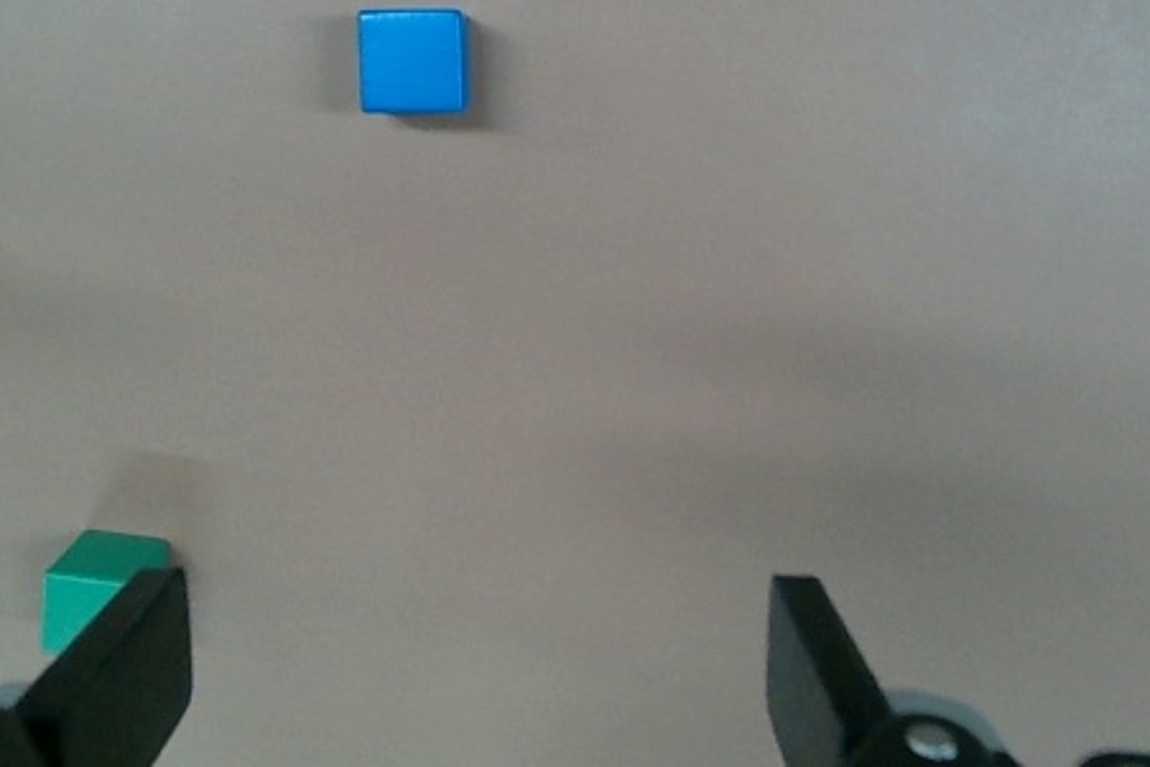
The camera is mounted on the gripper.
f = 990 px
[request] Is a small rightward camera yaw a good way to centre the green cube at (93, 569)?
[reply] No
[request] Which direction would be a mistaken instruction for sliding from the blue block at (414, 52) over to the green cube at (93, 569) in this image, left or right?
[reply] Right
